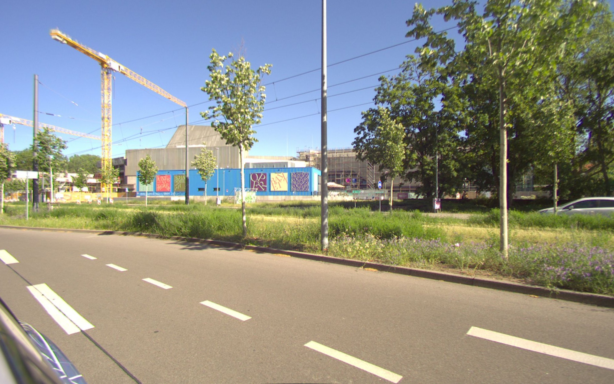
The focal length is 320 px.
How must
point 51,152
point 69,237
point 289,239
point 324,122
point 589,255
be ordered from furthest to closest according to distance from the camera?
point 51,152
point 69,237
point 289,239
point 324,122
point 589,255

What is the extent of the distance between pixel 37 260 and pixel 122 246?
7.32 ft

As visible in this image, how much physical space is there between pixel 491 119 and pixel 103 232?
31.1 metres

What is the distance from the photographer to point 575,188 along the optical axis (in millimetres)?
28572

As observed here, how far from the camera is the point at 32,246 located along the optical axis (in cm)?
1051

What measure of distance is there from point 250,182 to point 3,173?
5393 centimetres

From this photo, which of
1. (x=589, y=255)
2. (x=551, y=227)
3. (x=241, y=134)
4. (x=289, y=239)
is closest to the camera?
(x=589, y=255)

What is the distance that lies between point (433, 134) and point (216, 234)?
23.5 metres

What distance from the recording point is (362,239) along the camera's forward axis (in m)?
7.95

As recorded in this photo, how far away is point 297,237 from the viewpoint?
9010 mm

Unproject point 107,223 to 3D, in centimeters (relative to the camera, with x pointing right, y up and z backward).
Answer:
(-989, -158, -1619)

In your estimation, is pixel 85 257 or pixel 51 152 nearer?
pixel 85 257

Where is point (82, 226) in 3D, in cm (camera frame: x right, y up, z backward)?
(-1054, -164, -1533)

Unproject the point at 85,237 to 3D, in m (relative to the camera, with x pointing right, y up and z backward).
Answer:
(-8.46, -1.77, -12.45)

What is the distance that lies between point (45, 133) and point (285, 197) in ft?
191

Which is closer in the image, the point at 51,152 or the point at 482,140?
the point at 51,152

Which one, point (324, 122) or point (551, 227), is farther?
point (551, 227)

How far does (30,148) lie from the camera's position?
20342 mm

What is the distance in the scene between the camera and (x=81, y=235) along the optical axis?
13.5 m

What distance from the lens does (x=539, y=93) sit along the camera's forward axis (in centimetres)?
511

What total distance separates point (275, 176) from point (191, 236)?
67.8 metres

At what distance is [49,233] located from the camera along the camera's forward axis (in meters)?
14.4

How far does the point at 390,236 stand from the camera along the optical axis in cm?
794
